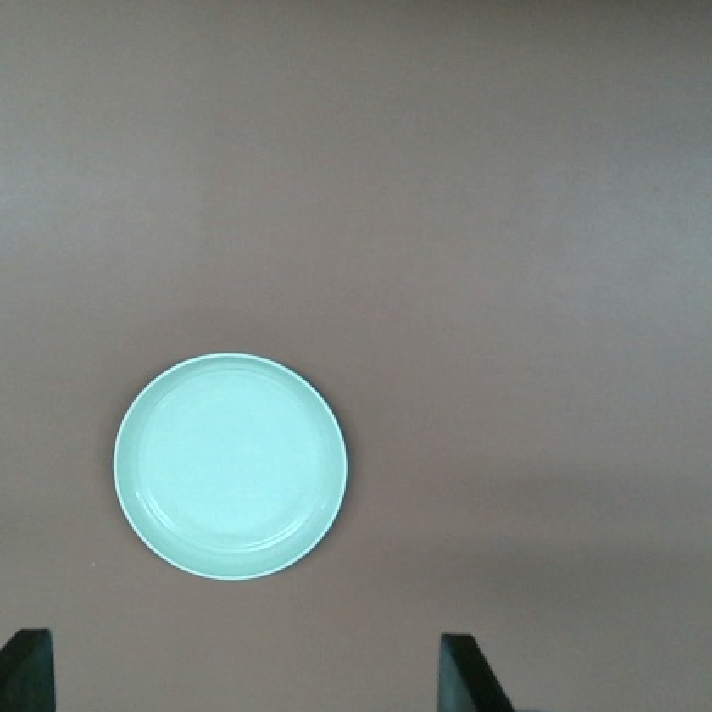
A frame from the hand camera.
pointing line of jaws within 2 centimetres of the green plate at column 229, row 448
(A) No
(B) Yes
A
